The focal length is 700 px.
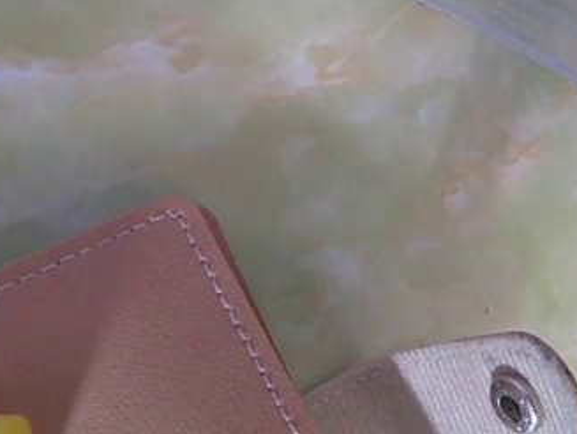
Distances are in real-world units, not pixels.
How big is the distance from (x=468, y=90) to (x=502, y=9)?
1.00 inches

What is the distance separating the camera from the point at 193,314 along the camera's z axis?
112mm

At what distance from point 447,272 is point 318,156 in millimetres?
38

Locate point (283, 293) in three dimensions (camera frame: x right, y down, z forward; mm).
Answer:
(-1, 14, 133)

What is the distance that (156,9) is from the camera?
131 mm

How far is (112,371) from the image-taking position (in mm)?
107

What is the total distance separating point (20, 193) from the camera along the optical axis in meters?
0.118

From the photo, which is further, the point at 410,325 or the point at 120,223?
the point at 410,325

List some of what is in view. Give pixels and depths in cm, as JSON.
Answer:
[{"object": "card holder", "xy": [73, 422], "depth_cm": 10.4}]

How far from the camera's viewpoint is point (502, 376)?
0.378 feet

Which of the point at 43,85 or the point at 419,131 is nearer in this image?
the point at 43,85

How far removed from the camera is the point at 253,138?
0.135 m

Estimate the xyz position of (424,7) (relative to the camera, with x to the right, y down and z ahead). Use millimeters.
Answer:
(31, -48, 156)

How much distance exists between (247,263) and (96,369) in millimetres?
35

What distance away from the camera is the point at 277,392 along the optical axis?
0.113 meters

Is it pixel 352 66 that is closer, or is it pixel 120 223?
pixel 120 223

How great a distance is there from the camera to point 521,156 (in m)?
0.161

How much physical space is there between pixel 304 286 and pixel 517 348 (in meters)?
0.042
